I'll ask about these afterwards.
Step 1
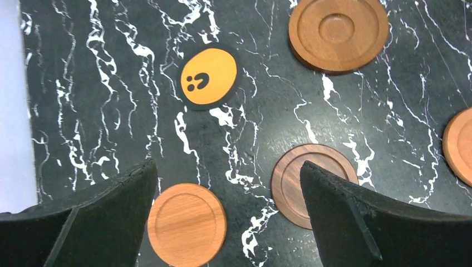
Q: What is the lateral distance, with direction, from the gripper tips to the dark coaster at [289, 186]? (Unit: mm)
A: Right: 64 millimetres
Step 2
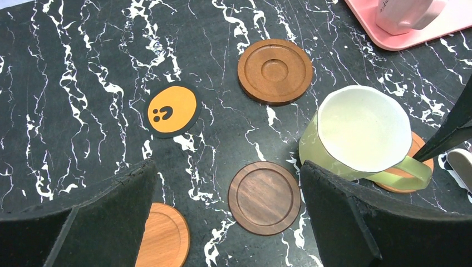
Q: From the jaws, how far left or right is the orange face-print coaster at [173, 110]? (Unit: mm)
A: Left: 81 millimetres
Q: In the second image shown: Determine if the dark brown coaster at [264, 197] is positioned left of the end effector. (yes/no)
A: No
